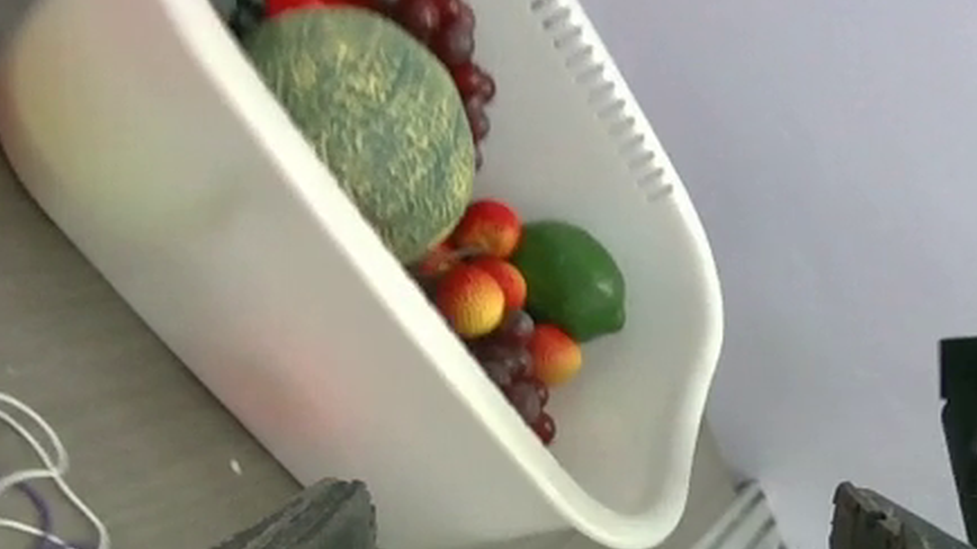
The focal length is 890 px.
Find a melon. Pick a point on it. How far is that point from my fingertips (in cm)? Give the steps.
Where the fingertips would meet: at (599, 500), depth: about 14.9 cm
Melon: at (374, 104), depth: about 36.3 cm
Forward = object depth - fingertip depth = 36.3 - 14.9 = 21.4 cm
Right of the fingertips: about -9.7 cm
Down from the fingertips: about -13.7 cm
Distance = sqrt(forward^2 + right^2 + down^2) = sqrt(21.4^2 + (-9.7)^2 + (-13.7)^2) = 27.2 cm
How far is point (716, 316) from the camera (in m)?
0.537
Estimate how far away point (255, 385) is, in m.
0.360
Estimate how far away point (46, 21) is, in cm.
30.1
